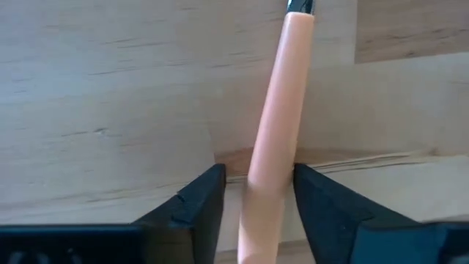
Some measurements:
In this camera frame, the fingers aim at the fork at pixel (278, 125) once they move up.
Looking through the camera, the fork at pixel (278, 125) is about 3 inches away.
